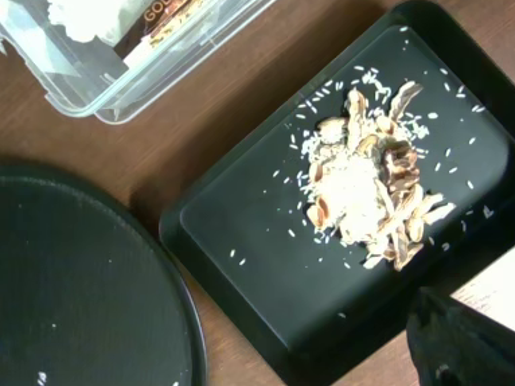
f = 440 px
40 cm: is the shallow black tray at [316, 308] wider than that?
no
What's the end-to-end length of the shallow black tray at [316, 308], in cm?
Estimated 27.7 cm.
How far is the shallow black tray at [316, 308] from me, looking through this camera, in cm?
Approximately 36.8 cm.
